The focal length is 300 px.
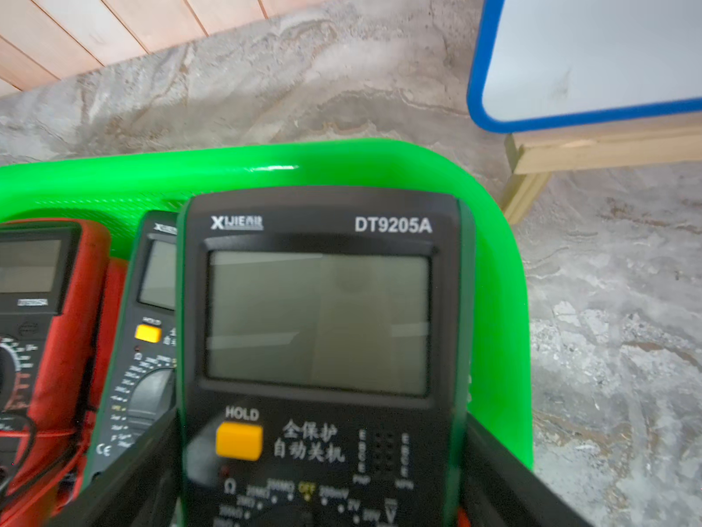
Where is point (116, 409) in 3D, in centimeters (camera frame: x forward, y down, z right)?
(15.4, 7.8, -13.4)

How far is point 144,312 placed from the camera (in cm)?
15.9

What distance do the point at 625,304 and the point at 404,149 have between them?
18.0 centimetres

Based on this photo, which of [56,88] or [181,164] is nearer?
[181,164]

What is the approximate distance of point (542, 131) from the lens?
0.149m

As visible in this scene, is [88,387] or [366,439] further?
[88,387]

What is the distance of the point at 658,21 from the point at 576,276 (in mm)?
137

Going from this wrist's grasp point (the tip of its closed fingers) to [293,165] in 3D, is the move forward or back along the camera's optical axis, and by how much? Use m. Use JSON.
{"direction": "forward", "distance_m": 0.057}

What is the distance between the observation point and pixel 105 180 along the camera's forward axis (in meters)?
0.167

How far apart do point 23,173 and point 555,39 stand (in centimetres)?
31.7

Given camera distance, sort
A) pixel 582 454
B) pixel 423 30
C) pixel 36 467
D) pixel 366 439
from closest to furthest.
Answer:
pixel 366 439 → pixel 36 467 → pixel 582 454 → pixel 423 30

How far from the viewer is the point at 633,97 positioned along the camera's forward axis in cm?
14.1

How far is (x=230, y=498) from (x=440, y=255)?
0.282 ft

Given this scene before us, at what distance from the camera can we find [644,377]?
20.5 centimetres

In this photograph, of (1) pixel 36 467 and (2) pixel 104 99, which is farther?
(2) pixel 104 99

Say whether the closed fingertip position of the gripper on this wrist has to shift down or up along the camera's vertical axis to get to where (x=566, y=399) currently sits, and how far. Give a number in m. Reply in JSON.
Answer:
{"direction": "down", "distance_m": 0.032}

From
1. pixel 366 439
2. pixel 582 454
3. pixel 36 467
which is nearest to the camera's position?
pixel 366 439

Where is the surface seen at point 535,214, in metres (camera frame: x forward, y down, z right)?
(0.225, -0.033, 0.128)

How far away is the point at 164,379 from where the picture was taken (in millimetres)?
157

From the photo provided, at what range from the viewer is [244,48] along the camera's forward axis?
282 millimetres

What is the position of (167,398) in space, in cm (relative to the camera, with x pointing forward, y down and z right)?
(15.5, 7.1, -10.3)

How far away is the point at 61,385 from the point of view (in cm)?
16.3

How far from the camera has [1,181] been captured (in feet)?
0.604

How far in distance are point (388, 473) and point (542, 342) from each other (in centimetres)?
17.5

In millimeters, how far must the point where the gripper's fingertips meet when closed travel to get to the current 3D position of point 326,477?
14

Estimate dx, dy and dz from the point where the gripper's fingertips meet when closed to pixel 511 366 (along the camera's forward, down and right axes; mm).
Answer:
(31, -12, 73)

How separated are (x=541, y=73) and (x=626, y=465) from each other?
21.7 centimetres
